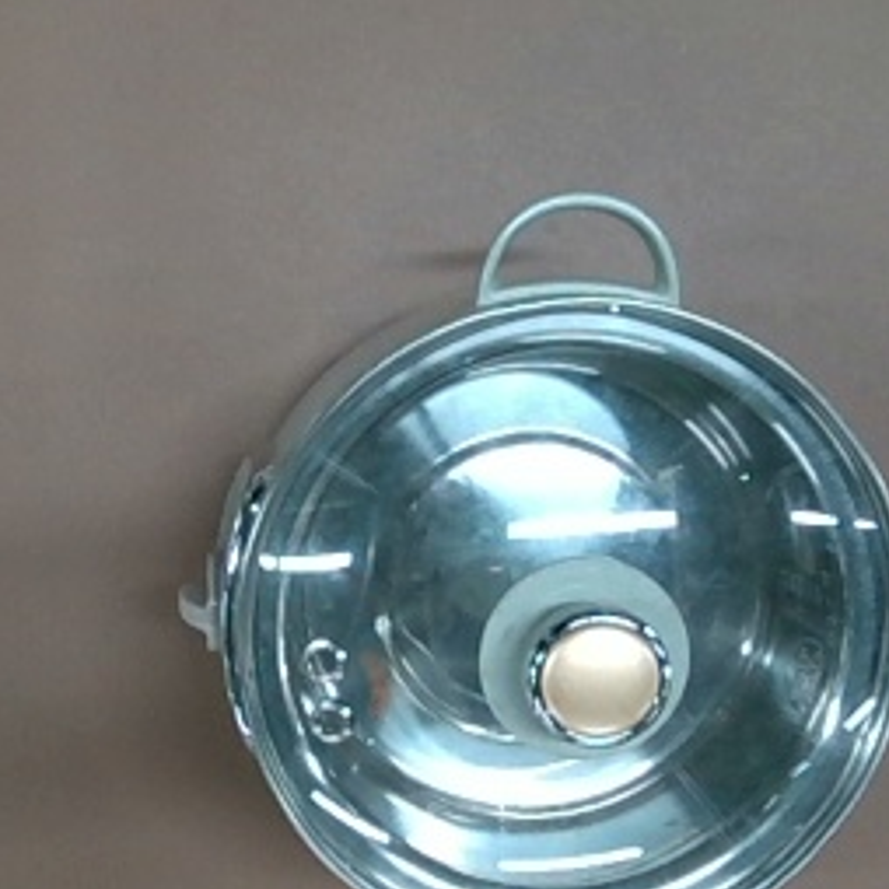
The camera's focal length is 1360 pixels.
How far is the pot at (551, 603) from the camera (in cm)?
48.6
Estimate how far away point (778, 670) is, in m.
0.522
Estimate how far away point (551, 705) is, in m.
0.437
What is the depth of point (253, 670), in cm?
50.0
